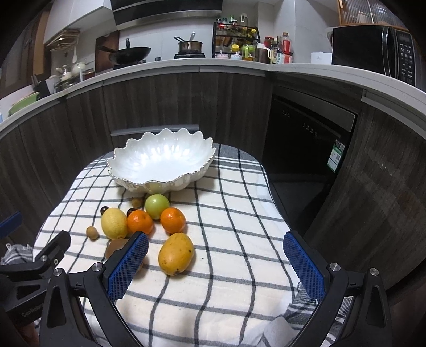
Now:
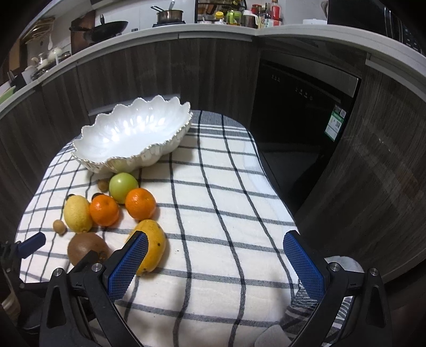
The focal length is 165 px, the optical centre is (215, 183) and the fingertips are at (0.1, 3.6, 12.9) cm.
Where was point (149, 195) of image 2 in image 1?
[181, 213]
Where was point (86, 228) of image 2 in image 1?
[122, 236]
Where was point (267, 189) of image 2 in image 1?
[275, 214]
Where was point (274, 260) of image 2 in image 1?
[279, 268]
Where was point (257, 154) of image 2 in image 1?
[268, 185]
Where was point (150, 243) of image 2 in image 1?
[183, 249]
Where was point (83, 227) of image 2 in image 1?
[120, 234]
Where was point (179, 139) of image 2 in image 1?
[205, 170]
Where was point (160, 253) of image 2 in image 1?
[190, 258]
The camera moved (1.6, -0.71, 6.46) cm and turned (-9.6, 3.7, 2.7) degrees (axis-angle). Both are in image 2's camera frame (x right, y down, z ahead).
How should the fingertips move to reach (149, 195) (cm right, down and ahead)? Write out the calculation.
Match in image 1: (181, 213)
Lens distortion: too large to triangulate
Estimated depth ~ 21.5 cm
Right of the camera ~ -9.2 cm
Down from the camera ~ 1.6 cm
Offset = (right, down, depth) - fingertips = (-9.2, 1.6, 21.5) - (0.1, 3.6, 12.9) = (-9.3, -2.0, 8.6) cm
Between the fingers? no
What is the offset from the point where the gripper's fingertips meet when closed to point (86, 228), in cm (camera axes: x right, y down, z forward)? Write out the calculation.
Match in image 1: (122, 236)
Lens distortion: too large to triangulate
Estimated depth ~ 17.7 cm
Right of the camera ~ -18.7 cm
Down from the camera ~ 6.5 cm
Offset = (right, down, depth) - fingertips = (-18.7, 6.5, 17.7) - (0.1, 3.6, 12.9) = (-18.8, 2.9, 4.8) cm
Between the fingers? no
